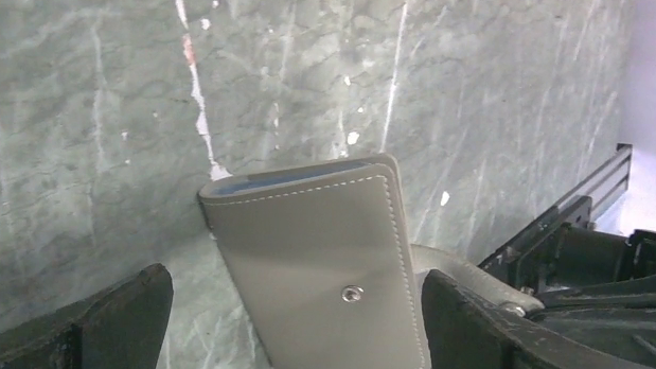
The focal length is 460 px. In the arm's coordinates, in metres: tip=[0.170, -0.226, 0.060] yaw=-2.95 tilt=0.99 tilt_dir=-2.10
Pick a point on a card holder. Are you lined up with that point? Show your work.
Card holder: at (316, 265)
Going straight down, the gripper lands at: (202, 241)
Error right in the picture ≈ 0.028 m
Error up in the picture ≈ -0.007 m
Picture right, in the arm's axes = (cos(yaw), sin(yaw)) = (cos(-2.95), sin(-2.95)) = (-0.982, -0.190)
Picture up, in the arm's axes = (-sin(yaw), cos(yaw)) = (0.190, -0.982)
Move = error right × picture right + error up × picture up = 0.028 × (-0.982, -0.190) + (-0.007) × (0.190, -0.982) = (-0.029, 0.002) m
New position = tip + move = (0.170, -0.226) + (-0.029, 0.002) = (0.141, -0.224) m
Length of the move = √((-0.029)² + 0.002²) = 0.029 m
Lined up (within 0.02 m)? 0.029 ≥ 0.02, so no
